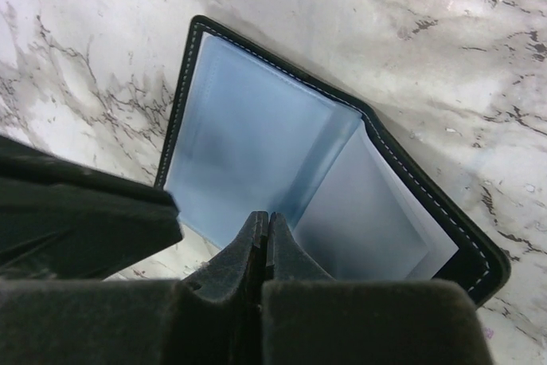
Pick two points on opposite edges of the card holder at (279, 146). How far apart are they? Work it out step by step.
Actual span: about 15.8 cm
Opposite edges: (172, 109), (499, 287)
Span in pixels = sqrt((499 - 172)^2 + (287 - 109)^2) = 372 px
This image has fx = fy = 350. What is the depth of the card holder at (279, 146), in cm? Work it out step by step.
Distance from the camera = focal length * actual span / span in pixels = 350 * 15.8 / 372 = 14.9 cm
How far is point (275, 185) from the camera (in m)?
0.151
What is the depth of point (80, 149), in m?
0.245
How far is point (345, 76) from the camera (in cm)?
13.3
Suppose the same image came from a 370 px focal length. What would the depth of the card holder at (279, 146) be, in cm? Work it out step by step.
Distance from the camera = focal length * actual span / span in pixels = 370 * 15.8 / 372 = 15.7 cm
